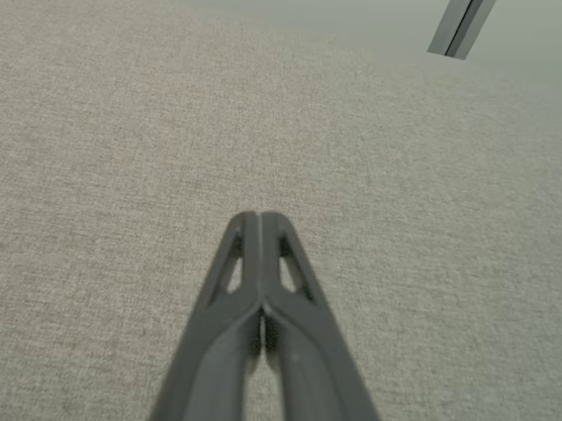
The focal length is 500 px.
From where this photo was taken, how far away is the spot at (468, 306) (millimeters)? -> around 213 mm
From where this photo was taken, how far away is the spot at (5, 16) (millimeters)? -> around 318 mm
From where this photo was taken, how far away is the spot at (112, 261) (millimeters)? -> around 192 mm
